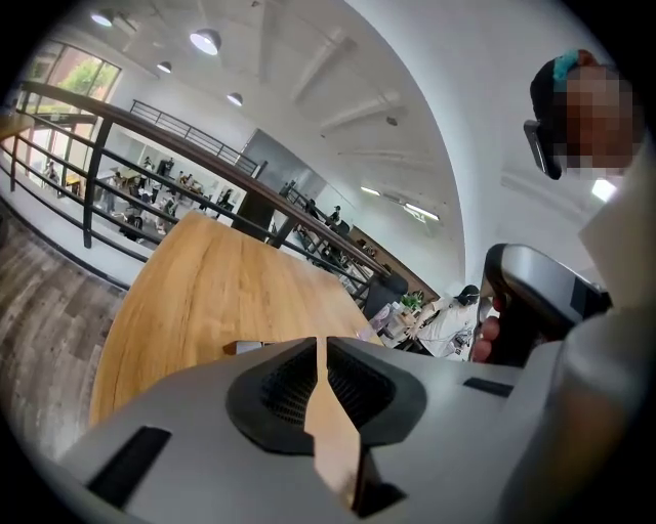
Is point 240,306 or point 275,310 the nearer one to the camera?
point 240,306

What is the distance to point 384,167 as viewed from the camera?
395.1 cm

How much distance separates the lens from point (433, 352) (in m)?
1.11

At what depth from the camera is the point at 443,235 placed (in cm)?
395.9

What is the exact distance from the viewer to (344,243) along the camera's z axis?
3.745 ft

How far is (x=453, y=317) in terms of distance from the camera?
43.03 inches

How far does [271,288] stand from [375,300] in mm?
1045

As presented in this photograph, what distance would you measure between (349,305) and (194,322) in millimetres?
750

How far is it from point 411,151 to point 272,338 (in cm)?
405.5

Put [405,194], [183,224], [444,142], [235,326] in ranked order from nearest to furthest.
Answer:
[235,326], [183,224], [444,142], [405,194]

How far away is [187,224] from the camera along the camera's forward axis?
17.30 inches

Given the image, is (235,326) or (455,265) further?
(455,265)

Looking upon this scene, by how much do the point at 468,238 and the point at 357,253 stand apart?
2026 mm

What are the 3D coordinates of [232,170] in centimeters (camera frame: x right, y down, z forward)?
(-45.9, -45.3, 62.2)

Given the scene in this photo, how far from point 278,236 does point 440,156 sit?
147.0cm

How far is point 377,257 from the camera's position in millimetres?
5363

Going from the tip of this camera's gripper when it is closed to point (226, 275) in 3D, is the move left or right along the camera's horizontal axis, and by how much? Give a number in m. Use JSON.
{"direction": "left", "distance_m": 0.310}

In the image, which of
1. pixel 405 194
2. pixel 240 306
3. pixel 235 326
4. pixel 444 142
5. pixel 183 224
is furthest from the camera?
pixel 405 194

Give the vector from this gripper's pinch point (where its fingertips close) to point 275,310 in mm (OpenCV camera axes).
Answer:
(-166, 96, 346)

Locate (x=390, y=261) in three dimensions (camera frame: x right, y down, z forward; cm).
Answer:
(218.3, -3.9, 505.6)

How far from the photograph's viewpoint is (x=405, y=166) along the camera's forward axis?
325.7 cm

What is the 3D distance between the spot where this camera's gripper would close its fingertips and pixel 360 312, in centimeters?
85.3

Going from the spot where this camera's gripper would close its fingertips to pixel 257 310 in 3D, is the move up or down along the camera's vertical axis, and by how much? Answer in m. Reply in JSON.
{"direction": "down", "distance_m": 0.084}

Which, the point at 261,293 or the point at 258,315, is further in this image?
the point at 261,293

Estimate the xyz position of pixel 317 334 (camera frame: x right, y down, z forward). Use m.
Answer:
(-0.030, 0.245, 0.498)

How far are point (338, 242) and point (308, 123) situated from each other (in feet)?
17.71

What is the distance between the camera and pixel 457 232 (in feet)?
5.89
